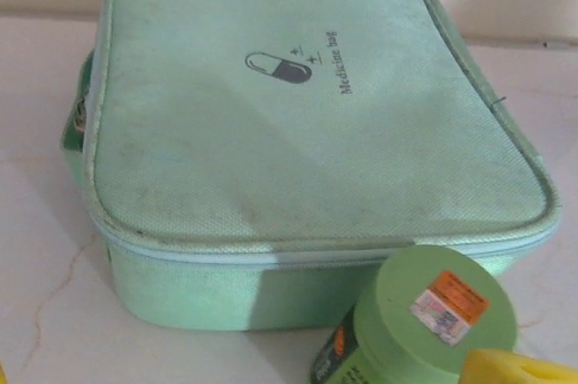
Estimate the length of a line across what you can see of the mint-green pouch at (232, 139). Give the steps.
Physical size ≈ 24.0 cm
Endpoints: (63, 139), (526, 139)
Size in the image = 526 − 63 = 463 px
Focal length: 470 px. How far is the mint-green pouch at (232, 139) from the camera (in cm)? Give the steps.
Distance from the camera = focal length × physical size ÷ size in the image = 470 × 24.0 ÷ 463 = 24.4 cm
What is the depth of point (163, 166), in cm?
20.4
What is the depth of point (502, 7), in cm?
45.0
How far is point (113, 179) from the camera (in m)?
0.197
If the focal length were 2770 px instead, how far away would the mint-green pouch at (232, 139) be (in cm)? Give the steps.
Distance from the camera = focal length × physical size ÷ size in the image = 2770 × 24.0 ÷ 463 = 143.6 cm
